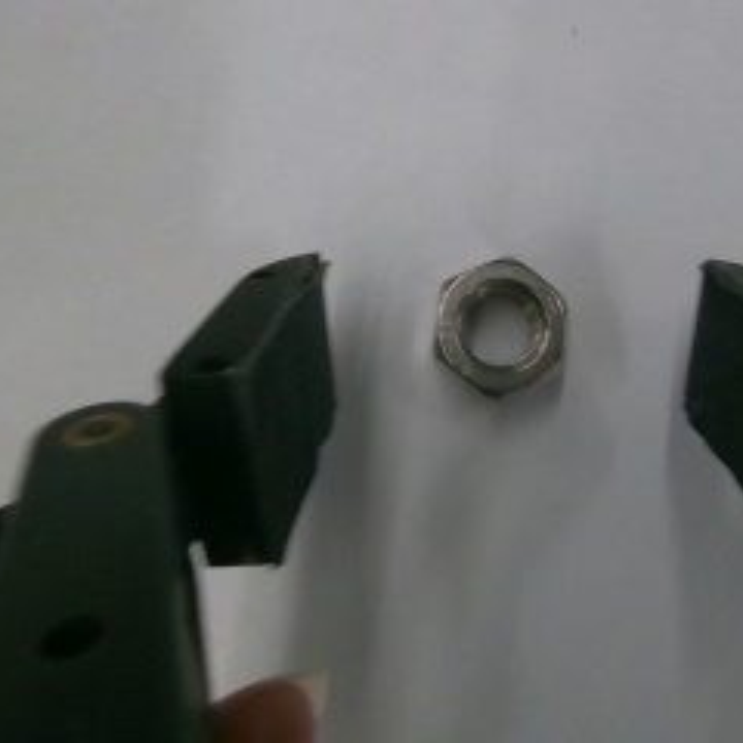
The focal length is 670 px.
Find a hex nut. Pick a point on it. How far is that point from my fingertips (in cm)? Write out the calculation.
Where the fingertips would meet: at (503, 342), depth ≈ 10.8 cm
Hex nut: at (503, 280), depth ≈ 11.0 cm
Forward = object depth - fingertip depth = 11.0 - 10.8 = 0.2 cm
Right of the fingertips ≈ 0.0 cm
Down from the fingertips ≈ -1.0 cm
Distance = sqrt(forward^2 + right^2 + down^2) = sqrt(0.2^2 + 0.0^2 + (-1.0)^2) = 1.0 cm
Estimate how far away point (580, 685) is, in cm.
11.9
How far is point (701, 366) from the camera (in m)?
0.10
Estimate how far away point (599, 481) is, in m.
0.12
